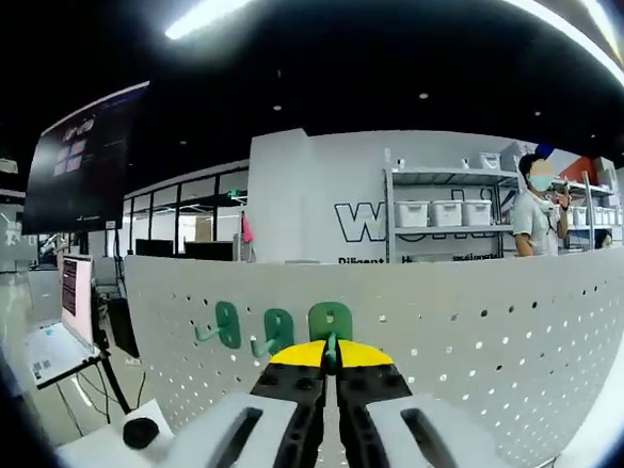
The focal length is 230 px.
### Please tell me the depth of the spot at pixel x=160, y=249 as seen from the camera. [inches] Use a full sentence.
Seen from the camera, the spot at pixel x=160, y=249 lies at a depth of 88.1 inches.

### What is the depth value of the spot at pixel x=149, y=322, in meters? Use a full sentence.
In camera coordinates, the spot at pixel x=149, y=322 has a depth of 0.224 meters.

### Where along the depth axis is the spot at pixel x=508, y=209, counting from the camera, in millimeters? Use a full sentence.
The estimated depth of the spot at pixel x=508, y=209 from the camera is 2118 millimeters.

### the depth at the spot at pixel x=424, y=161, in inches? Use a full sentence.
From the viewpoint of this photo, the spot at pixel x=424, y=161 is 96.6 inches away.

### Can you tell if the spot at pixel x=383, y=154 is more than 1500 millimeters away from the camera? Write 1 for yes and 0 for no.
1

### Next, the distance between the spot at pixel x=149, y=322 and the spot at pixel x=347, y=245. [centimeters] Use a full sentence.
A straight line from the spot at pixel x=149, y=322 to the spot at pixel x=347, y=245 would be 252.0 centimeters long.

